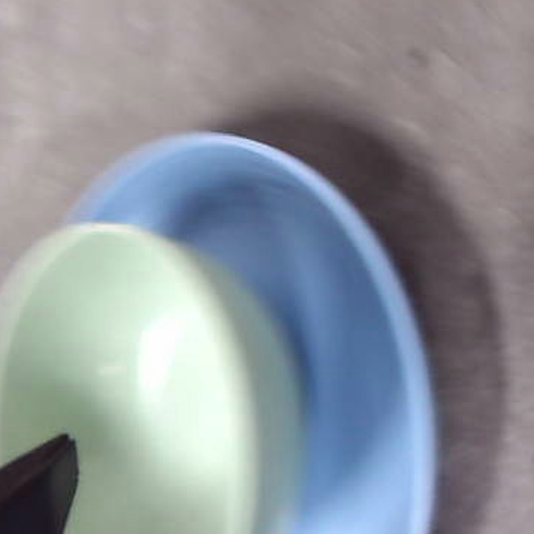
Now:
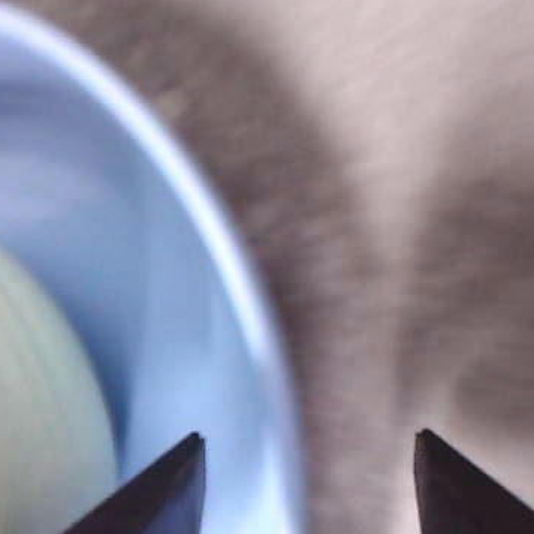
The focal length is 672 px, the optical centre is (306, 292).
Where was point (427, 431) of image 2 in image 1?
on the gripper
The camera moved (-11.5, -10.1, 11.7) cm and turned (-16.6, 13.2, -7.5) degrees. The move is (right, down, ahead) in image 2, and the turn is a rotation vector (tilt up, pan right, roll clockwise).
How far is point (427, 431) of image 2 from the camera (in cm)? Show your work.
Same point in image 1: it moves with the camera, so can't triangulate
Depth: about 11.9 cm
